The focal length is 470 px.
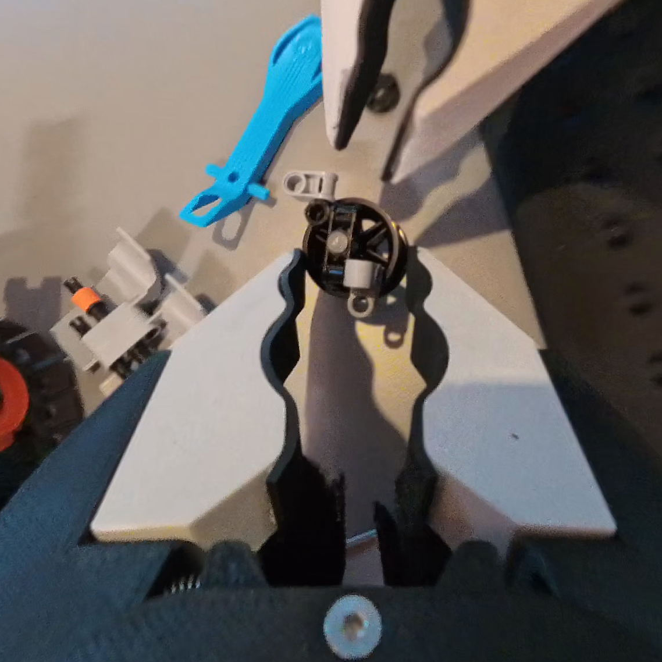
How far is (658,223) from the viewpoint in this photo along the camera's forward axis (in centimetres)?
13.6

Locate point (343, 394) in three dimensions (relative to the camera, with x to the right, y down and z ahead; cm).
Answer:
(0.5, 2.2, 17.1)

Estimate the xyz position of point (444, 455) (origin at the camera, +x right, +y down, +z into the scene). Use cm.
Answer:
(1.8, 1.9, 7.3)

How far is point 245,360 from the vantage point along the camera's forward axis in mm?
92

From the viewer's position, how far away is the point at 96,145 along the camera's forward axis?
202 millimetres

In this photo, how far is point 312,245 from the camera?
138mm

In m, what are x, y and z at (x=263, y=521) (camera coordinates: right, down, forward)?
(-0.010, 0.029, 0.074)

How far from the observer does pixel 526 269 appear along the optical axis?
6.05 inches

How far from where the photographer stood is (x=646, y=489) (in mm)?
66

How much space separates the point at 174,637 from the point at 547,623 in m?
0.039

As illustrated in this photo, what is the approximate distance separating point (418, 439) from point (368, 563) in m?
0.107

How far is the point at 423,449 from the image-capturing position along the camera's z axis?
0.074 m

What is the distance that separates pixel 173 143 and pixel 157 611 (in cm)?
18.4

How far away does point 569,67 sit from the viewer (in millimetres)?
145

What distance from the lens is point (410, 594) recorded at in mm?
54
